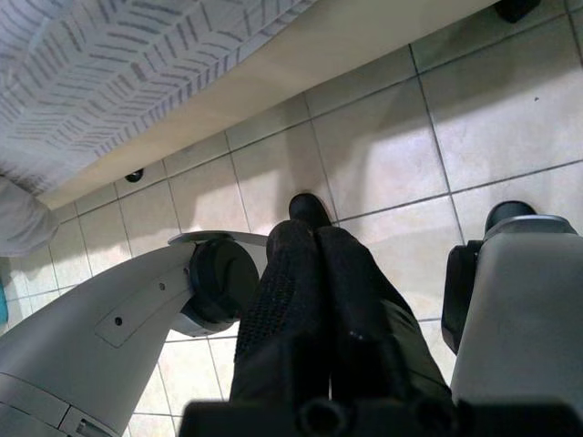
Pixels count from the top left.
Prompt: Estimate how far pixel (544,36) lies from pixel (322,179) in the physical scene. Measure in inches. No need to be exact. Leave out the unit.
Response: 15

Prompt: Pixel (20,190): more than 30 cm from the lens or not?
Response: Yes.

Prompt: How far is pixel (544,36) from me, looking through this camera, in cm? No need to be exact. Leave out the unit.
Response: 47

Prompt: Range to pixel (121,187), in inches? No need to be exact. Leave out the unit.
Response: 36

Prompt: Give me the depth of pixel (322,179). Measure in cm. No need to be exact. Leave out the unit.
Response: 65

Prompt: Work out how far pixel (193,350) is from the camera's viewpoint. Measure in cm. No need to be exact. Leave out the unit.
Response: 85

